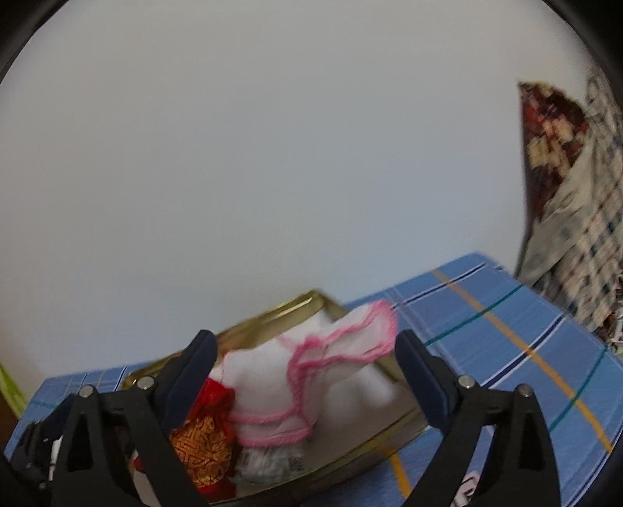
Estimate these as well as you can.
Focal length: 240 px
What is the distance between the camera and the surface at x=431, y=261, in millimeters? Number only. 340
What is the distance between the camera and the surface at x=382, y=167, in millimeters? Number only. 273
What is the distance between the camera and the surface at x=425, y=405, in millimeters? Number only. 72
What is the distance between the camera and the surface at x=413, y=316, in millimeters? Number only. 269
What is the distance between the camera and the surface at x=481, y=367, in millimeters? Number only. 165
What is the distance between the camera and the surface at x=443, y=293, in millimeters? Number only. 285
